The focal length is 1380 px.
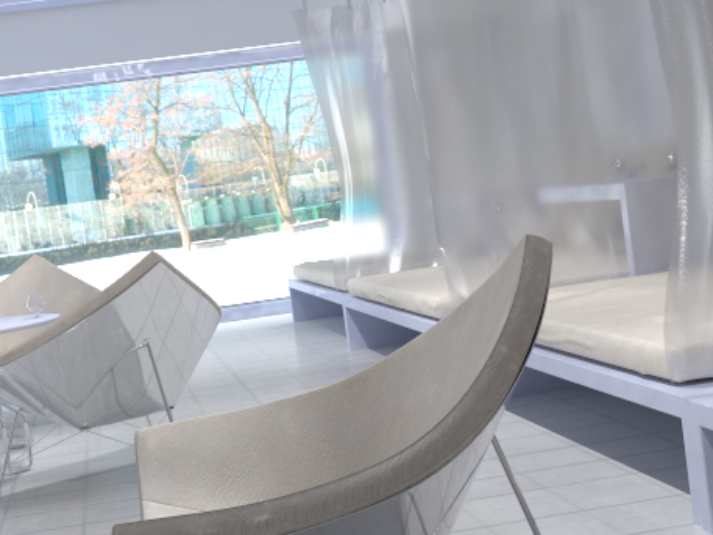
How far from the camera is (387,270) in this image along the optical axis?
297 inches

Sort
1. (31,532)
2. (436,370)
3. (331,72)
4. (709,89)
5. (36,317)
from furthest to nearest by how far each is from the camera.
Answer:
(331,72) → (36,317) → (31,532) → (709,89) → (436,370)

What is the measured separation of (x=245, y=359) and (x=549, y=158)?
285 centimetres

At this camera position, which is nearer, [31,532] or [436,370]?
[436,370]

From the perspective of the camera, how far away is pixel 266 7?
10196 mm

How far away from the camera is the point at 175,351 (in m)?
4.53

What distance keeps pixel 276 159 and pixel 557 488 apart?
851 centimetres

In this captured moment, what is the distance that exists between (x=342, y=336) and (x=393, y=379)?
5767 millimetres

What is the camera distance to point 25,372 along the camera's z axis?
4294mm

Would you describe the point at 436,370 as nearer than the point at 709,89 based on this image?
Yes

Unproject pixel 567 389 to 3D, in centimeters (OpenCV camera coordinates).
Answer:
(80, 47, 536)

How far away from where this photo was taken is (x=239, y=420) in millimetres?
2638

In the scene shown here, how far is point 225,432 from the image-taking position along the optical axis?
8.59 feet

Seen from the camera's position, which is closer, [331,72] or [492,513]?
[492,513]

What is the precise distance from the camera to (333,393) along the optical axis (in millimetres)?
2632

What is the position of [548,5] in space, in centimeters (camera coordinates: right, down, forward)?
(74, -101, 539)

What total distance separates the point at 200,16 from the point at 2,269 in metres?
3.04

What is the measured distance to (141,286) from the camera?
428 centimetres

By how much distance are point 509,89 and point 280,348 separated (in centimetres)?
310

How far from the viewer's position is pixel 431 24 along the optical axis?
5.28 metres

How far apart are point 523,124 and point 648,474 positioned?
1.94 m

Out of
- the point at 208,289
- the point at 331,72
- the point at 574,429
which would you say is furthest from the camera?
the point at 208,289

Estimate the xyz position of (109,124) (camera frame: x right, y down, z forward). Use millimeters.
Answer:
(-2114, -1231, 11756)
